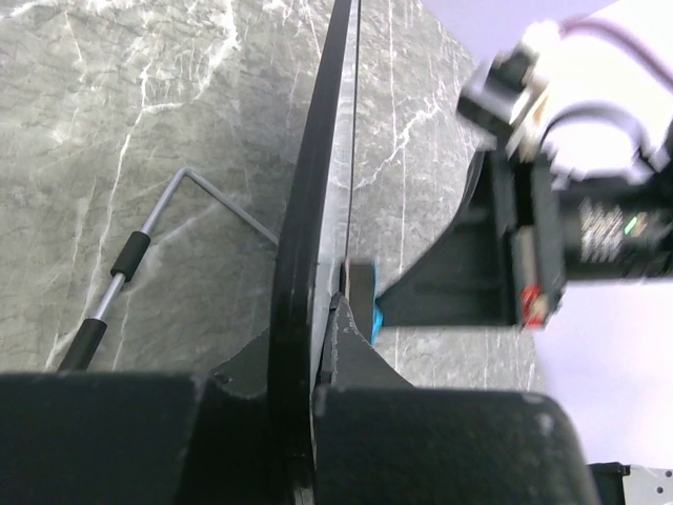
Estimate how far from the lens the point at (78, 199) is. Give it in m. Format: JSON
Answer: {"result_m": 0.212}
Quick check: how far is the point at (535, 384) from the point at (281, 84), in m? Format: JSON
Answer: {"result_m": 0.663}
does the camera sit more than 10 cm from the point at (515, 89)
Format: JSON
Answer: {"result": true}
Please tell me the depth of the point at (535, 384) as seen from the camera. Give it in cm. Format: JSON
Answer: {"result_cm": 72.4}
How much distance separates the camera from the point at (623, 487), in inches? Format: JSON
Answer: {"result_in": 17.2}
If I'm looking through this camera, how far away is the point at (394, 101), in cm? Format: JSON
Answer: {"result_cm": 52.0}
